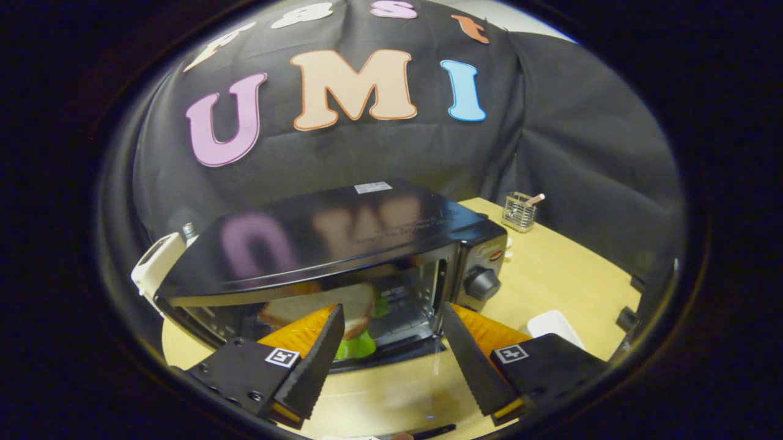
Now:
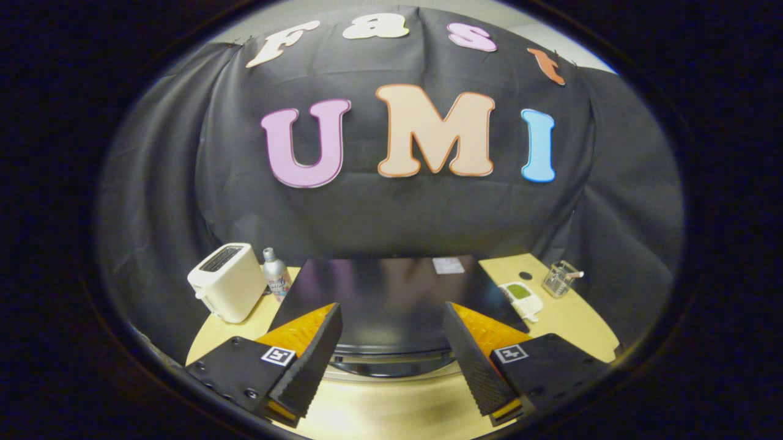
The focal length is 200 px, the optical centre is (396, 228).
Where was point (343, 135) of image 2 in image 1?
[259, 104]
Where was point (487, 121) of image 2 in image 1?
[404, 70]
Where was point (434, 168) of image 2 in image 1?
[353, 116]
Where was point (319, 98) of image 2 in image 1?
[238, 78]
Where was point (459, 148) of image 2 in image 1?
[377, 96]
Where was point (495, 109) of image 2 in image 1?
[412, 61]
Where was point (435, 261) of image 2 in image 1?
[357, 187]
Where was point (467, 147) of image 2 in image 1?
[385, 94]
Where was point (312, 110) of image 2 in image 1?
[231, 89]
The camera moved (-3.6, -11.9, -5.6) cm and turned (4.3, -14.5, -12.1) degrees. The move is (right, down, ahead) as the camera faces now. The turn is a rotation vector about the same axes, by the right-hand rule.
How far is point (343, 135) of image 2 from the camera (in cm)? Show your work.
Match in image 1: (259, 104)
Lens distortion: too large to triangulate
Depth by eye ≈ 49.3 cm
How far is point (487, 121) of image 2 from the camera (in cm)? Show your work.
Match in image 1: (404, 70)
Lens distortion: too large to triangulate
Depth by eye ≈ 48.1 cm
